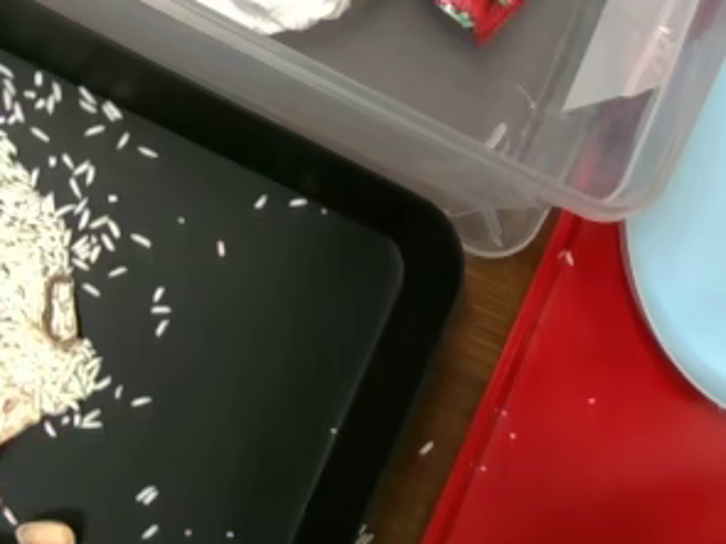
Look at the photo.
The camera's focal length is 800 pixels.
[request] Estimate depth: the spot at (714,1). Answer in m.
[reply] about 0.231 m
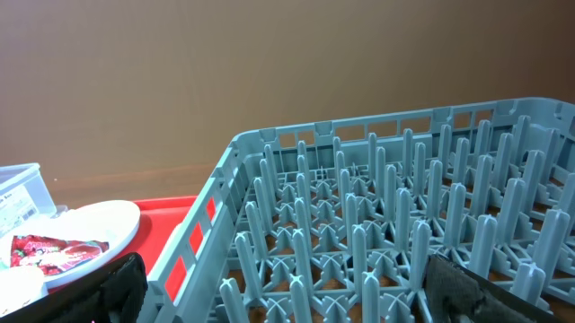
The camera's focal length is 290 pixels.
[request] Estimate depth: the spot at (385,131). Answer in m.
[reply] about 0.496 m
